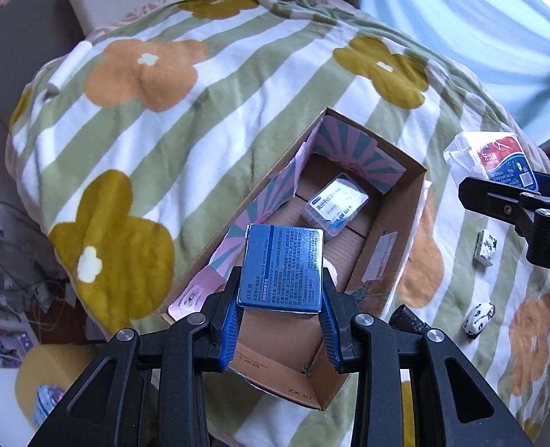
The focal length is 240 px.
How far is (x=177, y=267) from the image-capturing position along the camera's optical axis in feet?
0.979

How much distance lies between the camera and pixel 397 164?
0.979ft

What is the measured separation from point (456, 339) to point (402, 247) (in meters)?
0.253

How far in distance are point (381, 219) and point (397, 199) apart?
3.5 centimetres

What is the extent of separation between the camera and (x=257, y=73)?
0.420 meters

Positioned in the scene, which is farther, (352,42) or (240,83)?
(352,42)

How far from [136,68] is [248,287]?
1.569 ft

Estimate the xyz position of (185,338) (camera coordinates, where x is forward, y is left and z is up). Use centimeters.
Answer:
(6.8, 2.9, -3.7)

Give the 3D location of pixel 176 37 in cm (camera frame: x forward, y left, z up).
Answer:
(42.4, 24.4, 44.6)

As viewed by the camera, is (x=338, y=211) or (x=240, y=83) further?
(x=240, y=83)

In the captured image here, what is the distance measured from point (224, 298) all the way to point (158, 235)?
0.259 m

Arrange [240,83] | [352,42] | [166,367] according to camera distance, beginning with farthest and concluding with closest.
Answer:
[352,42], [240,83], [166,367]

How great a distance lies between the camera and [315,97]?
41.0 cm

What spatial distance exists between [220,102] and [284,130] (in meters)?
0.122

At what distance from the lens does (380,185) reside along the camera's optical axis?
0.347m

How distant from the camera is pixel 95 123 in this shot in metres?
0.308

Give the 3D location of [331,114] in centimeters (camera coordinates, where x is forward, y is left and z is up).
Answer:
(29.8, -7.6, 14.6)

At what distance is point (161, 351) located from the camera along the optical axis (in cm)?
6.7

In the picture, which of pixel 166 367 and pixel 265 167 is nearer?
pixel 166 367

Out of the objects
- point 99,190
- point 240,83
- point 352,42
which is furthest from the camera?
point 352,42

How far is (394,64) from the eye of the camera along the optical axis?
1.557ft

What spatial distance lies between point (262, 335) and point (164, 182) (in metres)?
0.264

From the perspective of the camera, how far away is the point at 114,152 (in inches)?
12.81
